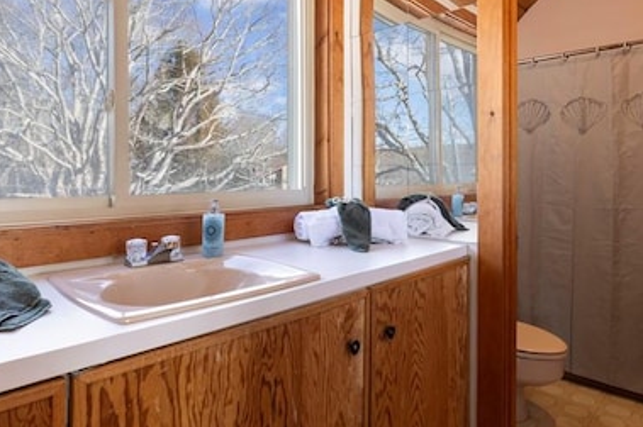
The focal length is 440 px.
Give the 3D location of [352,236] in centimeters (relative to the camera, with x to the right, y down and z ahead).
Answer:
(11, 7, 155)

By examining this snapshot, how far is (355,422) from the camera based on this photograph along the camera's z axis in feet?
4.03

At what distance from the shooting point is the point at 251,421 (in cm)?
97

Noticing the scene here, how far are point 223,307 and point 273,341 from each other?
0.16 meters

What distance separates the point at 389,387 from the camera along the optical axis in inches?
52.3

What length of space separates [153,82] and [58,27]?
1.02ft

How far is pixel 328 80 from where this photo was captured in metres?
1.91

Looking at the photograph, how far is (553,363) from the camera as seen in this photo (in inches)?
74.1

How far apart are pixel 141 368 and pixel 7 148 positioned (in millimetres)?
831

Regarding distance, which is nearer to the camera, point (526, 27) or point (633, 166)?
point (633, 166)

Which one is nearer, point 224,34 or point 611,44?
point 224,34

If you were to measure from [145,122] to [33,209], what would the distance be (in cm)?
43

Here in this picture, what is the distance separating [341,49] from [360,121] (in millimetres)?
338

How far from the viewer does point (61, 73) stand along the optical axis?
1287mm

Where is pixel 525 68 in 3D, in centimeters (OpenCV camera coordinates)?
(118, -85, 248)

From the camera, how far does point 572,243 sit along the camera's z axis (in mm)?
2411

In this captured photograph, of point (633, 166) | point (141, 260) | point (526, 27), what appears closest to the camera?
point (141, 260)

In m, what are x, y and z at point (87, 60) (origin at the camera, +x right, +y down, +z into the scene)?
(-0.73, -0.48, 1.33)

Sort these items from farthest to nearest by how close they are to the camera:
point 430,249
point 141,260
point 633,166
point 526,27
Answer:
1. point 526,27
2. point 633,166
3. point 430,249
4. point 141,260

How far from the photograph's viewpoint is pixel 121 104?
1373 mm

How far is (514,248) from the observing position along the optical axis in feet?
5.32

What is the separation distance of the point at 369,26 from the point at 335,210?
94 cm

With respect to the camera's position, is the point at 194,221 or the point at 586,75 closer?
the point at 194,221
